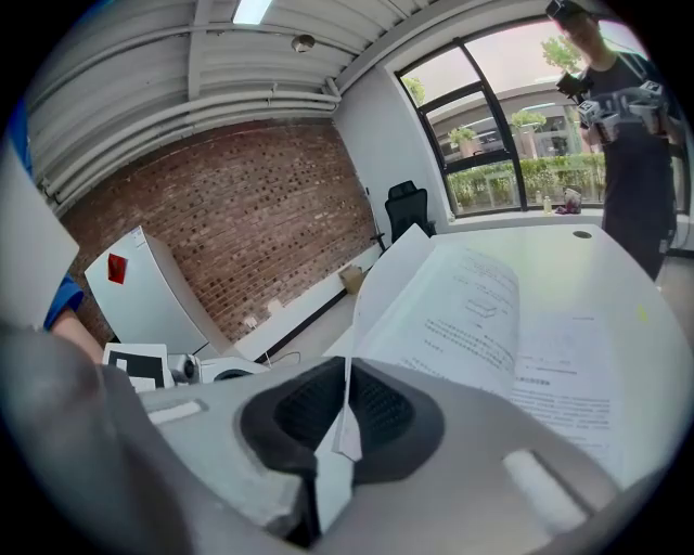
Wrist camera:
Query: Measure the straight-line distance from the point at (260, 357) to the point at (305, 339).
a. 4.8ft
b. 2.9ft
c. 7.8ft
d. 1.8ft
Result: d.
Query: In this picture, how far from the camera is the point at (260, 357)?
a. 5.2ft
b. 9.7ft
Result: a.
Query: Need depth of the point at (229, 260) from the camera.
a. 4.6ft
b. 2.9ft
Result: a.
Query: which one is more distant the point at (266, 243) or the point at (323, 231)
a. the point at (266, 243)
b. the point at (323, 231)
Result: b.
Query: How far would I have to move to get from the point at (397, 133) to the point at (266, 243) in a straight line?
a. 6.8ft
b. 9.9ft
c. 14.4ft
Result: a.
Query: How far away does the point at (305, 339) sit from the point where this was shot?
a. 9.5ft
b. 5.6ft
c. 3.3ft
Result: b.
Query: Depth to the point at (491, 203), please.
a. 8.3ft
b. 5.1ft
Result: b.
Query: the depth at the point at (397, 133)?
a. 0.8ft
b. 1.5ft
c. 2.8ft
d. 5.3ft
Result: d.
